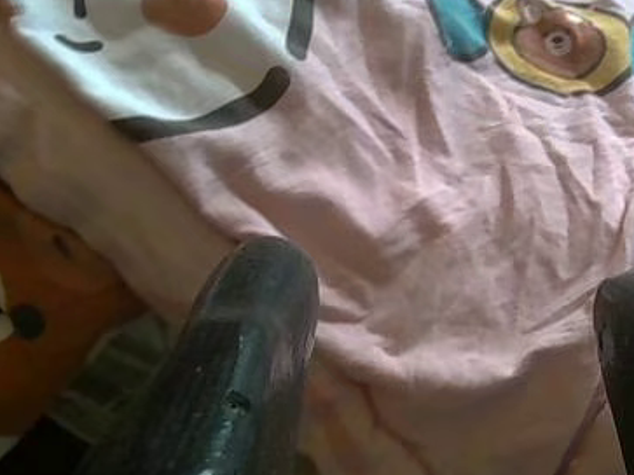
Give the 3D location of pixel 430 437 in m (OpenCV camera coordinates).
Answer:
(0.046, 0.081, 0.279)

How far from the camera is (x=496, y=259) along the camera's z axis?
0.286 m

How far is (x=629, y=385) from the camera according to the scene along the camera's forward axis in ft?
0.282

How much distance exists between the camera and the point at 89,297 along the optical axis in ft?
1.011

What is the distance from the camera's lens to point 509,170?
30.4cm

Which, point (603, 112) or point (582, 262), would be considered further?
point (603, 112)

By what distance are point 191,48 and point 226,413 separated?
25.9cm

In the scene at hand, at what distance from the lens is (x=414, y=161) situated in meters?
0.304

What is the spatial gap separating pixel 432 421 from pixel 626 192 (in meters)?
0.129

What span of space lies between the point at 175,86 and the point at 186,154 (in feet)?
0.104

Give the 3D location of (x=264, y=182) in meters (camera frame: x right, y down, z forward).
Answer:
(-0.020, -0.022, 0.288)

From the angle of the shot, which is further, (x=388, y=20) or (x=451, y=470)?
(x=388, y=20)

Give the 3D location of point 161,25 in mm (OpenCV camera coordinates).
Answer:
(-63, -88, 302)

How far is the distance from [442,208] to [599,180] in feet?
0.236

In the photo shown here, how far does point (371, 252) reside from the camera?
288 millimetres

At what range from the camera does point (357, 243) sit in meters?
0.288

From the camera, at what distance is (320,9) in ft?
1.052

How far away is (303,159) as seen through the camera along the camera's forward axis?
29.4cm

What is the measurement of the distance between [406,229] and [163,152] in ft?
0.331

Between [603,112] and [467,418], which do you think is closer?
[467,418]
